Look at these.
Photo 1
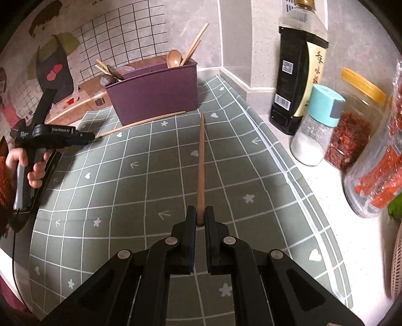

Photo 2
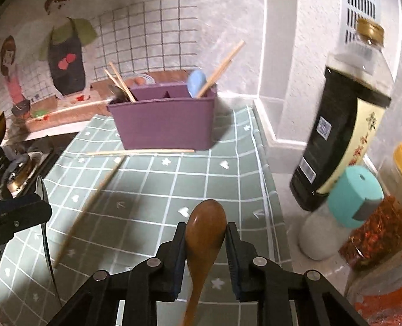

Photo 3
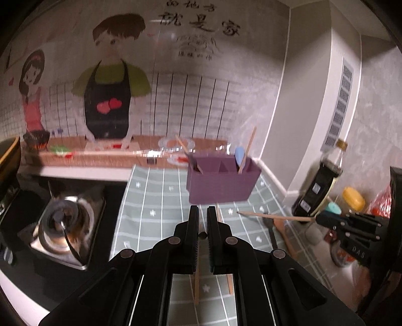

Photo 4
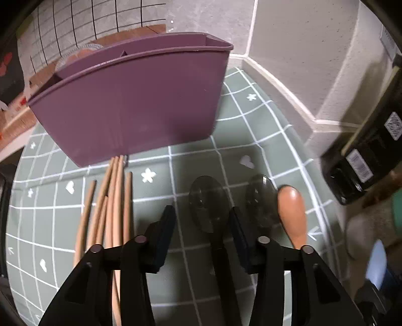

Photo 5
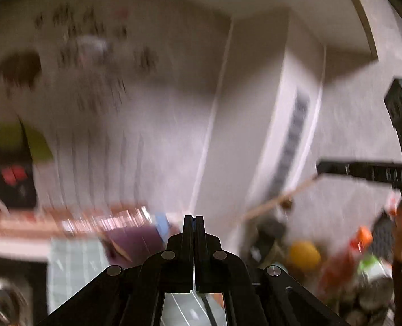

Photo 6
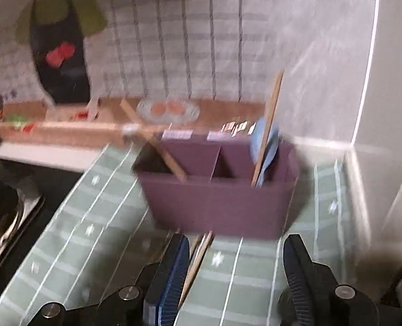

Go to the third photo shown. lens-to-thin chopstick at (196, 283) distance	0.225m
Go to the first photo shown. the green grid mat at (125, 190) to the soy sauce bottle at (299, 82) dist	0.303m
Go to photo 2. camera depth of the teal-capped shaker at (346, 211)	0.118m
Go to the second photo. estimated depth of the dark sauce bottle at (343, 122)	0.138m
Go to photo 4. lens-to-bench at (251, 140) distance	0.170m
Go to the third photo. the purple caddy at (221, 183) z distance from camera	0.373m
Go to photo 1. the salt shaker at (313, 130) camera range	0.163m
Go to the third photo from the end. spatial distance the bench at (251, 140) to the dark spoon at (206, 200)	0.090m
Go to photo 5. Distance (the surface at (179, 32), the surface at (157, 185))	0.403m
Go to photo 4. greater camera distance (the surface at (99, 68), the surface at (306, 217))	The surface at (306, 217)
